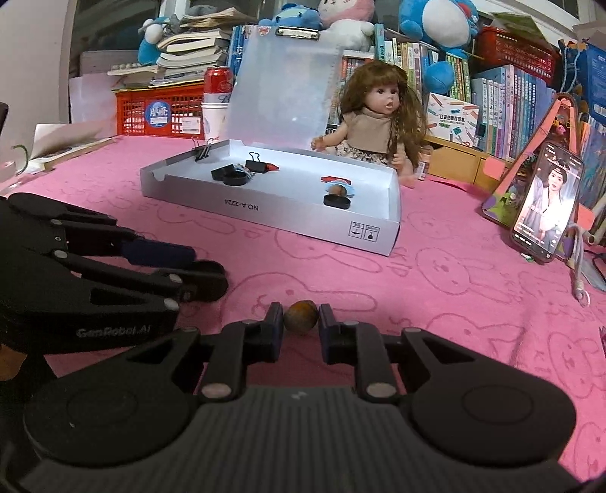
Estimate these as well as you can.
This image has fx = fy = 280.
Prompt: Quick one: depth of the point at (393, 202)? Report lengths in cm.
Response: About 33.3 centimeters.

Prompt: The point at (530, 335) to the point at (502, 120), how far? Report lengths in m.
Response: Roughly 0.524 meters in a straight line.

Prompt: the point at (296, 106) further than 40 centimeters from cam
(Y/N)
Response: Y

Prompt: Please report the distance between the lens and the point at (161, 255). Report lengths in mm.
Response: About 163 millimeters.

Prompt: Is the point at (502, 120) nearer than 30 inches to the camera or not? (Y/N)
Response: Y

